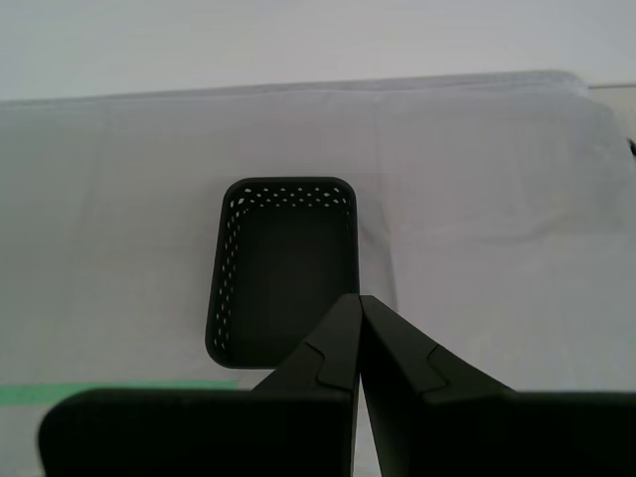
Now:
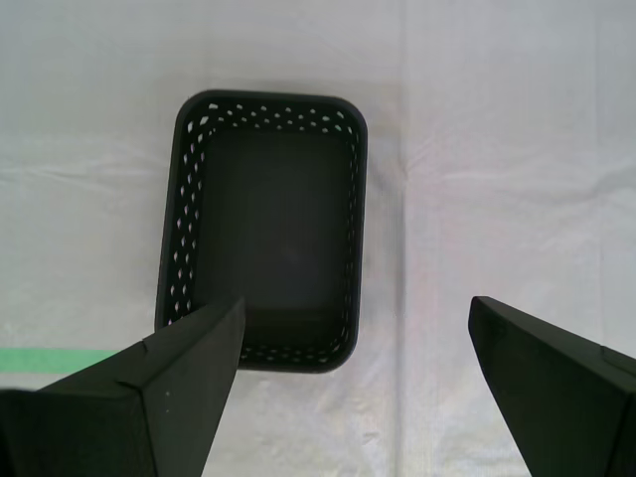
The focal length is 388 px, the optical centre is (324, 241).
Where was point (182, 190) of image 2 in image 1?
[226, 246]
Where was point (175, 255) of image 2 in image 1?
[220, 291]
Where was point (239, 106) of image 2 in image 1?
[266, 189]
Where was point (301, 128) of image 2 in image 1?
[309, 205]
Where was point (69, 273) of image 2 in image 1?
[133, 320]
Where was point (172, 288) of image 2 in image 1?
[217, 315]
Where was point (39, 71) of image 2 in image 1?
[124, 181]
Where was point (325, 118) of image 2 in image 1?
[326, 194]
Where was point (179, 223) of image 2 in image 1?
[223, 268]
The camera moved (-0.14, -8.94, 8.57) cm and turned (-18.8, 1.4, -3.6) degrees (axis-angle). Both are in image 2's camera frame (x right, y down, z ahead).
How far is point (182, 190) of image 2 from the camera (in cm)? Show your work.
In image 1: (226, 246)
Lens distortion: small
Without the rotation = (226, 246) rotated by (18.8, -1.4, 3.6) degrees = (214, 107)
Disparity in y = 107 - 190 = -83 px
Pixels from centre = 107 - 241 = -134 px
Depth = (focal length * move down - pixels from centre * move ahead) / disparity = (388 * (-8.94) - (-134) * 8.57) / (-83) = (-3468.72 - (-1148.38)) / (-83) = -2320.34 / (-83) = 28.0 cm
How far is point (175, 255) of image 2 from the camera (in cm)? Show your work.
In image 1: (220, 291)
Lens distortion: small
Without the rotation = (220, 291) rotated by (18.8, -1.4, 3.6) degrees = (209, 155)
Disparity in y = 155 - 255 = -100 px
Pixels from centre = 155 - 241 = -86 px
Depth = (focal length * move down - pixels from centre * move ahead) / disparity = (388 * (-8.94) - (-86) * 8.57) / (-100) = (-3468.72 - (-737.02)) / (-100) = -2731.7 / (-100) = 27.3 cm
